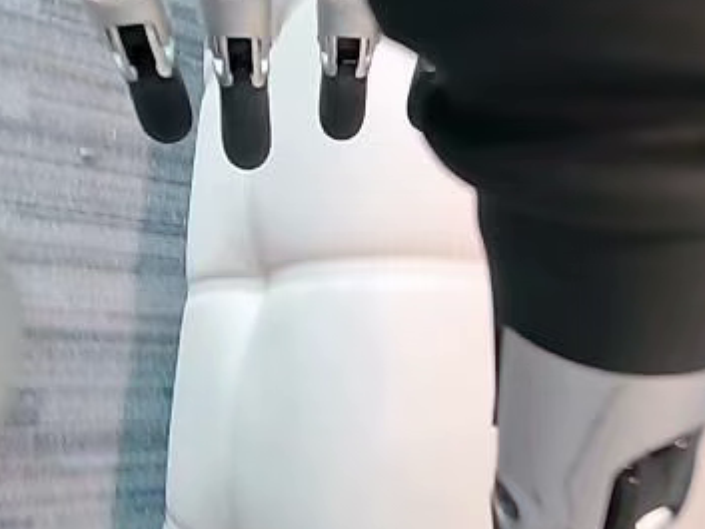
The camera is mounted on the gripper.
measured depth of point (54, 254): 55.7 cm
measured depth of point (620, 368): 6.4 cm
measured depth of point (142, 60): 14.6 cm
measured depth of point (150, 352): 59.7 cm
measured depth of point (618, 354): 6.3 cm
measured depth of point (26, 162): 55.4 cm
